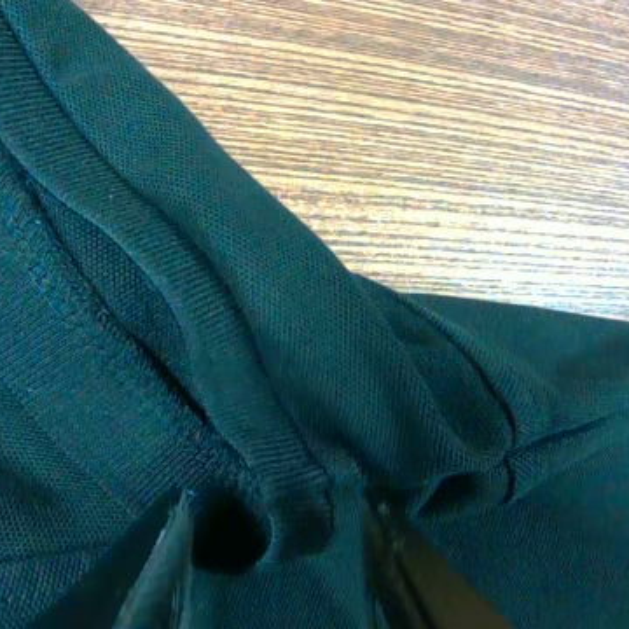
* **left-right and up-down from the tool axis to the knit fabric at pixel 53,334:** Left by 41 millimeters / up by 23 millimeters.
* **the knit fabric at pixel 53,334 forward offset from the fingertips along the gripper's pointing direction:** 22 millimeters.
